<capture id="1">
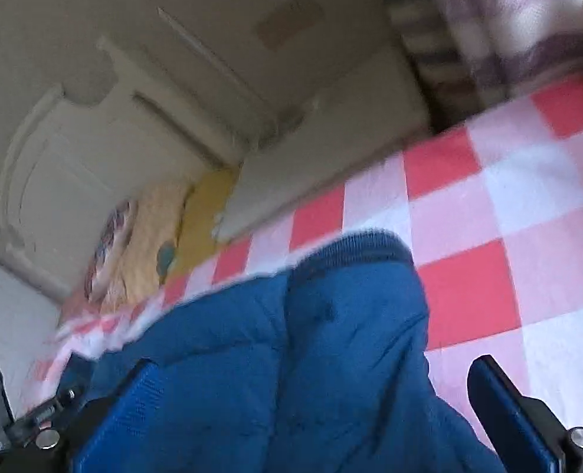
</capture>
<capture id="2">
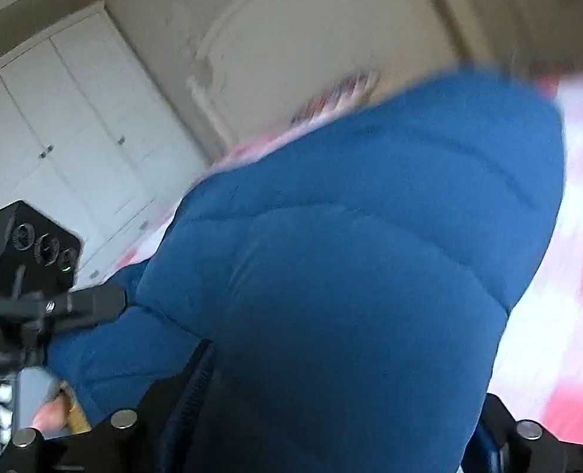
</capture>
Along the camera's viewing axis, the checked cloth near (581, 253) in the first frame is 14.0 cm out.
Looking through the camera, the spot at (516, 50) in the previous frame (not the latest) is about 19.6 cm away.
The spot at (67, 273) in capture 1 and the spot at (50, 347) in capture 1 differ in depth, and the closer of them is the spot at (50, 347) in capture 1.
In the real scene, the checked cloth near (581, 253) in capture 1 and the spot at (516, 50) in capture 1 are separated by 15.1 cm, point to point.
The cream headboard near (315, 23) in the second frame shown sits 119.6 cm from the camera.
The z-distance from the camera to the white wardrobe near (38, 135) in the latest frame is 173.2 cm.
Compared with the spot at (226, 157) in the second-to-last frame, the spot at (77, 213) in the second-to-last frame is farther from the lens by 26.6 cm.
